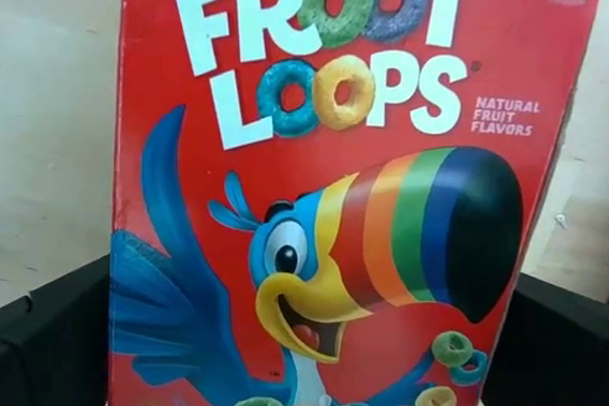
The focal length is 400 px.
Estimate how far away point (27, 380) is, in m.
0.06
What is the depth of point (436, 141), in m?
0.07
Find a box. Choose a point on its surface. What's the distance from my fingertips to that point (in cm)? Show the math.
Where the fingertips would meet: at (295, 263), depth: about 10.9 cm
Box: at (345, 100), depth: about 6.3 cm
Forward = object depth - fingertip depth = 6.3 - 10.9 = -4.6 cm
Right of the fingertips: about 0.3 cm
Down from the fingertips: about -3.3 cm
Straight-line distance = sqrt(forward^2 + right^2 + down^2) = sqrt((-4.6)^2 + 0.3^2 + (-3.3)^2) = 5.7 cm
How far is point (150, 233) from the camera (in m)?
0.07
